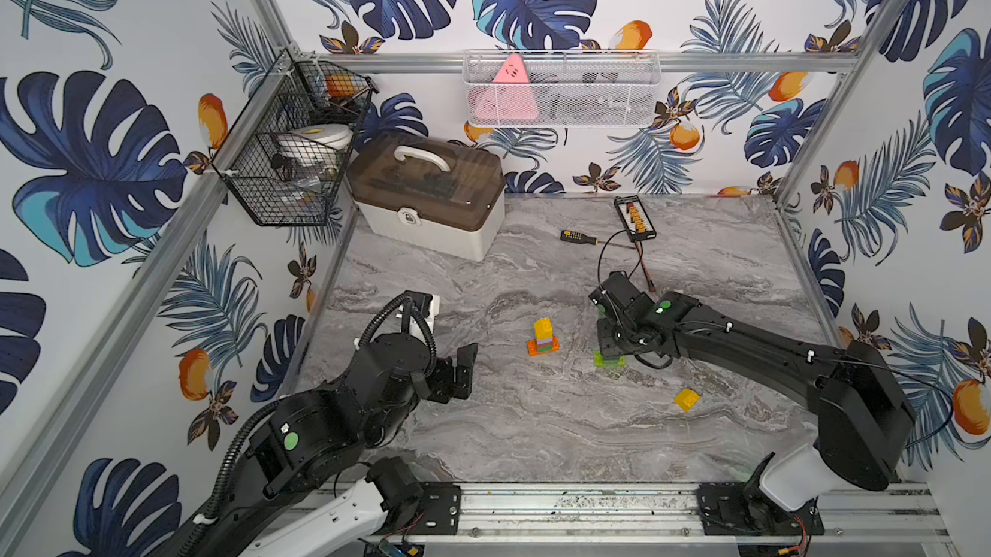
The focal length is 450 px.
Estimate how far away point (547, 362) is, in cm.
92.7
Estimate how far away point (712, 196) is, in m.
1.259
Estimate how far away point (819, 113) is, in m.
1.055
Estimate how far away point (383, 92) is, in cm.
103.0
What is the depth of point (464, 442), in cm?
83.5
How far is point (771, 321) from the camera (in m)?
0.995
